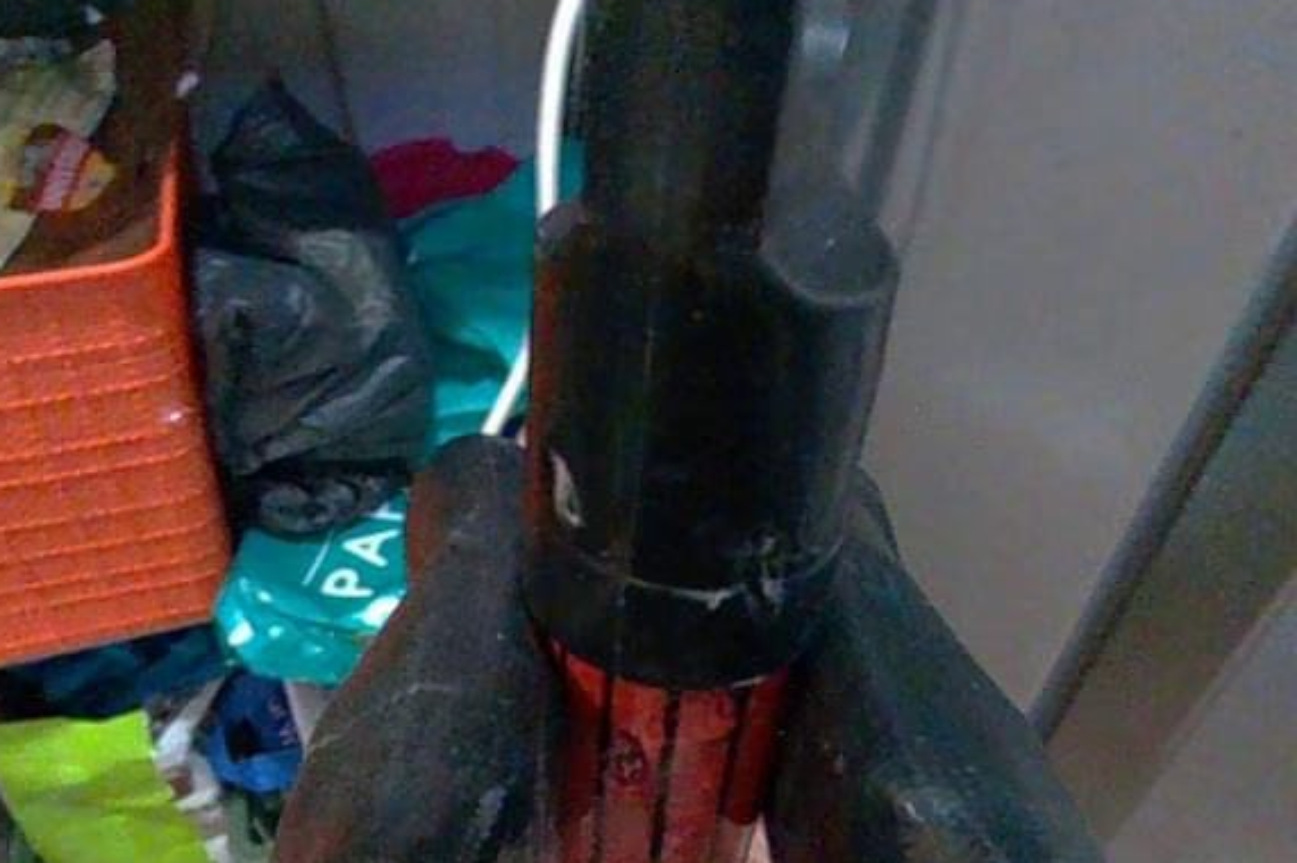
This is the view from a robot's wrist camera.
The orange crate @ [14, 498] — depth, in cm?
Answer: Estimated at 38.7 cm.
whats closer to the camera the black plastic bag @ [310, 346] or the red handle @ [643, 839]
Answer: The nearer one is the red handle.
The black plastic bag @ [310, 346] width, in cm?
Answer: Around 10.2 cm, I'd say.
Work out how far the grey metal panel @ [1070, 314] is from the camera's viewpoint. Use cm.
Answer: That's 39.1 cm.
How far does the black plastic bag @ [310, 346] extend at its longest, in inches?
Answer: About 9.1 in.
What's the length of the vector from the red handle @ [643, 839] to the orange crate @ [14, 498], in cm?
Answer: About 39.2 cm apart.
